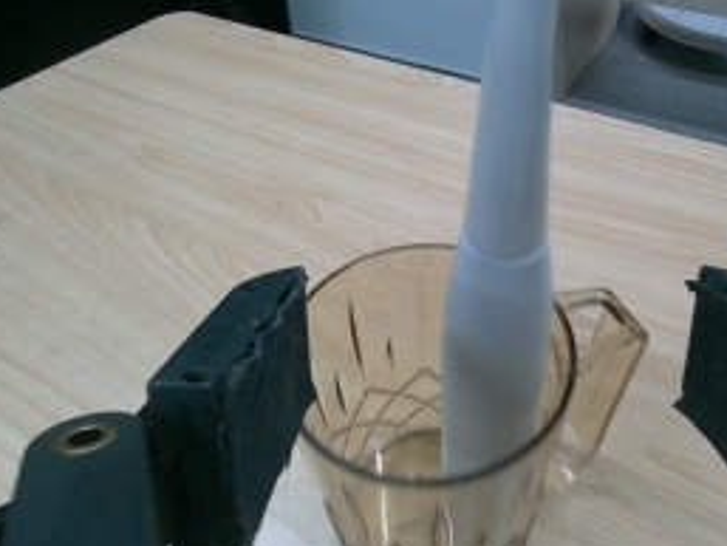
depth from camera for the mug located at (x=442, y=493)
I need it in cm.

13.2 centimeters.

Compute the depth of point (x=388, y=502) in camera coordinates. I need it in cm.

13.9 centimeters or so.

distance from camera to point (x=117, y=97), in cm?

48.8 centimeters, roughly.

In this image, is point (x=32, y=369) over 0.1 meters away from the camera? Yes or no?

yes

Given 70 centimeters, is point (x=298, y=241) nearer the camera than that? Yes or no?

yes

